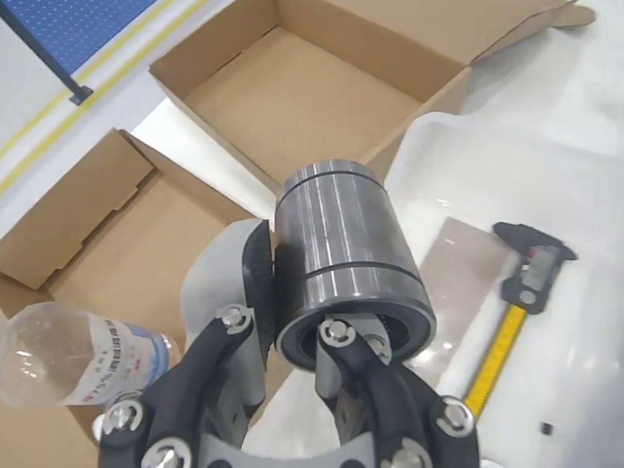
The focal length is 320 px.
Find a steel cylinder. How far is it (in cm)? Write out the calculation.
Location: (342, 235)
Opposite edges: (274, 270), (412, 256)
Size in the image = √((412 - 274)² + (270 - 256)²) = 139 px
Physical size ≈ 4.8 cm
Distance = focal length · physical size / size in the image = 320 · 4.8 / 139 = 11.1 cm
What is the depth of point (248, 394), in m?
0.100
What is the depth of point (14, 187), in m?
1.716
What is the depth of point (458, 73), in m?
0.319
